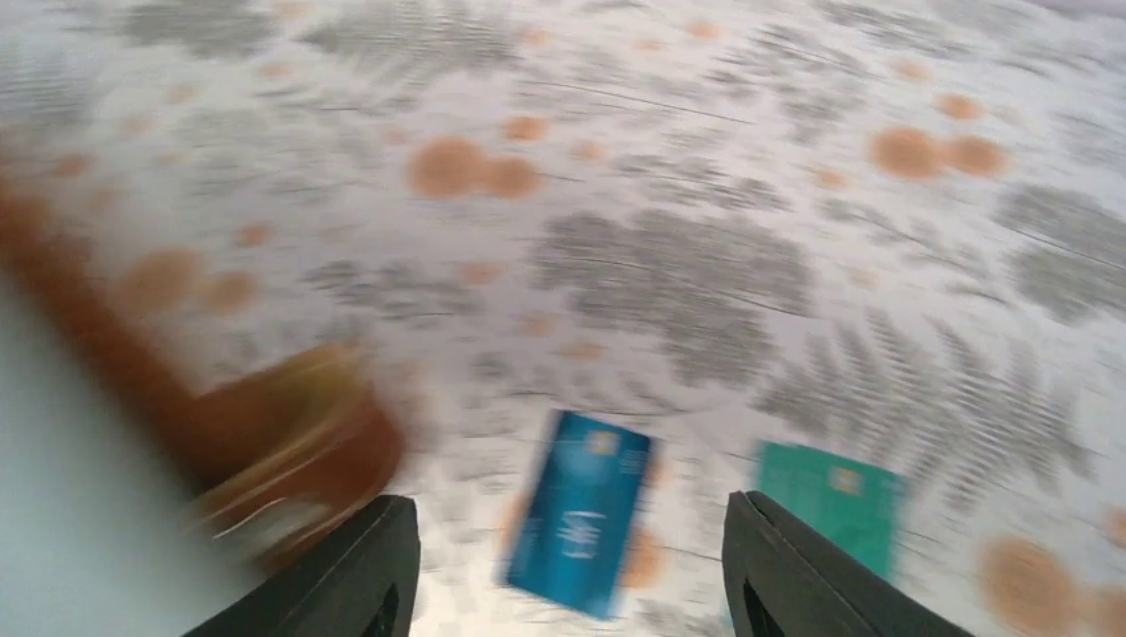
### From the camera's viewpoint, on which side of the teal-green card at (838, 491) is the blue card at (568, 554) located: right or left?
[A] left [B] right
A

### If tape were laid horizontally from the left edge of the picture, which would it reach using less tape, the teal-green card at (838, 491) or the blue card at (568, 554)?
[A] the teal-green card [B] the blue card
B

